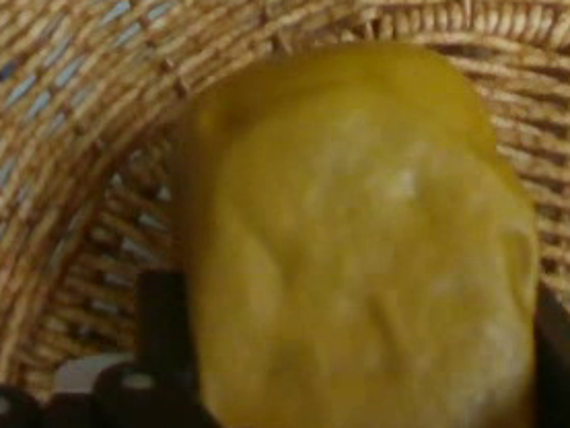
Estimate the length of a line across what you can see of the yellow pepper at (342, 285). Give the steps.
True size ≈ 4.2 cm
Edge pixels: (187, 289), (537, 281)
Size in the image = √((537 - 187)² + (289 - 281)²) = 350 px
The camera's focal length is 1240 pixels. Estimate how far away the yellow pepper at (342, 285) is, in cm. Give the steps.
Depth = focal length · true size / size in the image = 1240 · 4.2 / 350 = 14.9 cm
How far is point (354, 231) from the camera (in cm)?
15.3
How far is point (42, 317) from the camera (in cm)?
21.8
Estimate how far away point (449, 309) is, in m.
0.148
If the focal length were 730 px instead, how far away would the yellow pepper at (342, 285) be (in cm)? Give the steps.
Depth = focal length · true size / size in the image = 730 · 4.2 / 350 = 8.8 cm
